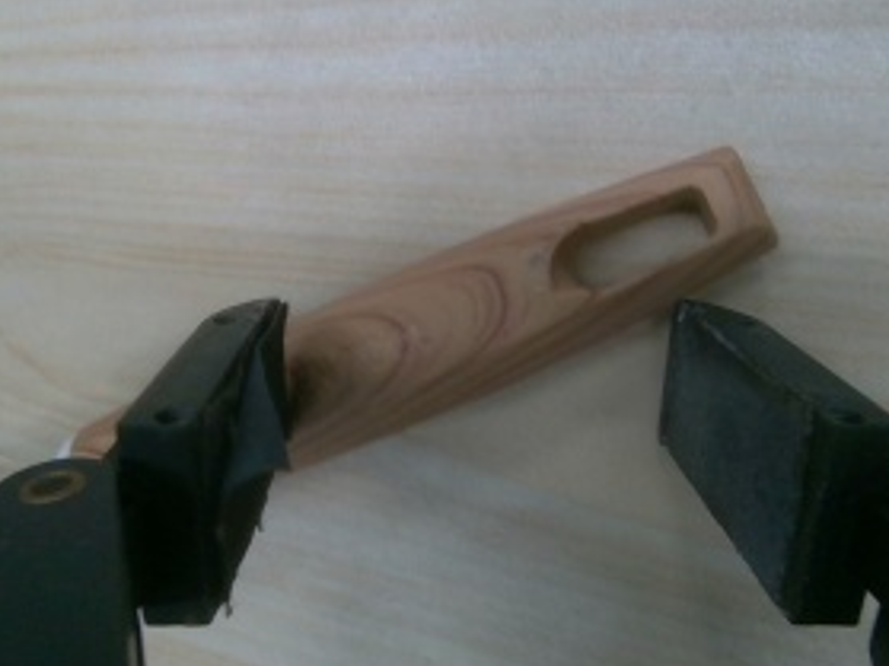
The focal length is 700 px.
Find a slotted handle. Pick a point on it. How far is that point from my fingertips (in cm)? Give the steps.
Where the fingertips would meet: at (467, 339), depth ≈ 11.2 cm
Slotted handle: at (505, 301), depth ≈ 11.6 cm
Forward = object depth − fingertip depth = 11.6 − 11.2 = 0.4 cm
Right of the fingertips ≈ 0.6 cm
Down from the fingertips ≈ -0.6 cm
Straight-line distance = √(forward² + right² + down²) = √(0.4² + 0.6² + (-0.6)²) = 0.9 cm
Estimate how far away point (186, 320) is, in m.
0.139
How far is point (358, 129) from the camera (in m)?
0.125
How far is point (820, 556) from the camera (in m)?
0.068
